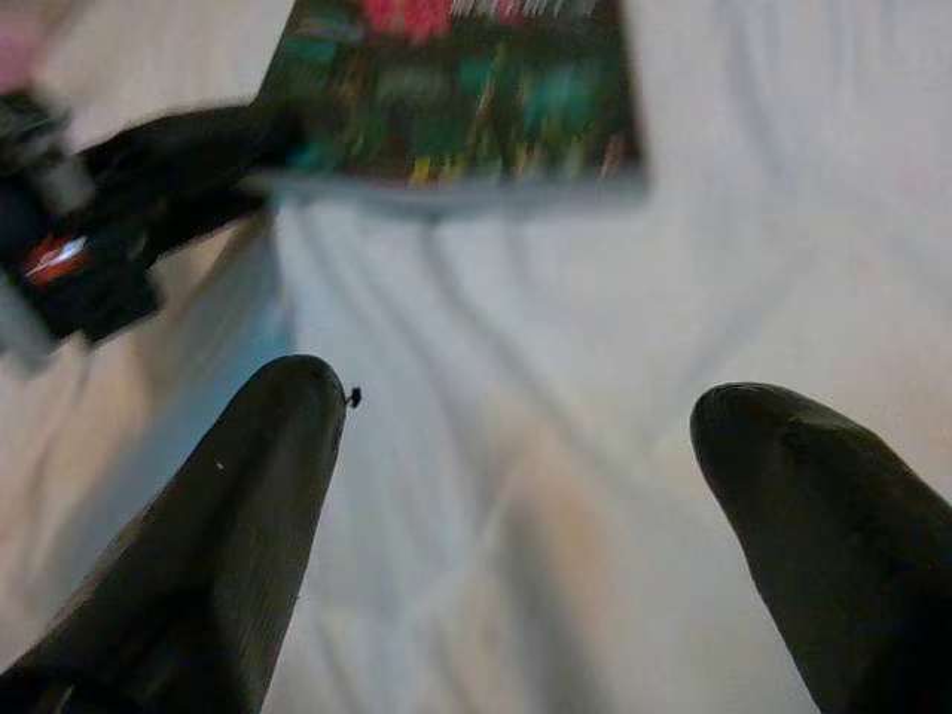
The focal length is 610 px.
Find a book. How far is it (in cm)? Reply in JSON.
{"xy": [464, 95], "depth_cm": 22.4}
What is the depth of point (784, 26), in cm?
20.5
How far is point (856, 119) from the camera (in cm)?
17.4
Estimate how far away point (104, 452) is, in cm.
24.3
